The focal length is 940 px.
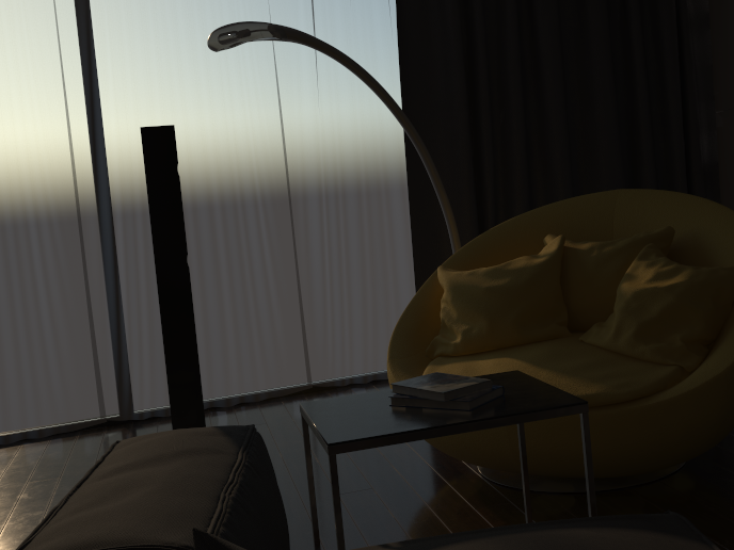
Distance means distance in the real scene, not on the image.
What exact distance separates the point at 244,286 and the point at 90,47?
4.85 ft

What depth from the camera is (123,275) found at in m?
5.01

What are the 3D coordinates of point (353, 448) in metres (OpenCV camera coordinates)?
(-0.03, 0.37, 2.02)

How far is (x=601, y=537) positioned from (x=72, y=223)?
3.84m

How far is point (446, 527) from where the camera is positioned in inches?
119

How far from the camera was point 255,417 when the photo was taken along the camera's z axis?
4906mm

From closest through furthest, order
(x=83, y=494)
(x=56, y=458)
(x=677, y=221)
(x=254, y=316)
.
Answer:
(x=83, y=494) < (x=677, y=221) < (x=56, y=458) < (x=254, y=316)

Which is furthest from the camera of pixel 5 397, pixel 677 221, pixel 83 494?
pixel 5 397

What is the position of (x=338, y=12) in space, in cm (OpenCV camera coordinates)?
(-16, -149, 527)

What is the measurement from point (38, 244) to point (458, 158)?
220 centimetres

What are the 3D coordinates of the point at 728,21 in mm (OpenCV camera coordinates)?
(2116, -1484, 5298)

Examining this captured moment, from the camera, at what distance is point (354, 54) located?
5.32 meters

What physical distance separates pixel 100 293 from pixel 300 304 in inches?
41.3

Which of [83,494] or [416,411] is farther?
[416,411]

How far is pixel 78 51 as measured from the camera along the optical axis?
4879 millimetres

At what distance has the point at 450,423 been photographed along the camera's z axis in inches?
81.0

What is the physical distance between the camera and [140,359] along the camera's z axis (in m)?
5.04

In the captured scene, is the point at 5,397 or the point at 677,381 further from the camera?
the point at 5,397

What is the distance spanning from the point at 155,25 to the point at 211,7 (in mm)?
309

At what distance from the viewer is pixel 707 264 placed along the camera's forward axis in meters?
3.47

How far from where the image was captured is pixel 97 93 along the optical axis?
16.1ft

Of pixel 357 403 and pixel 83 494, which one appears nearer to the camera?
pixel 83 494

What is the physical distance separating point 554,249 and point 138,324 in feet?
7.80
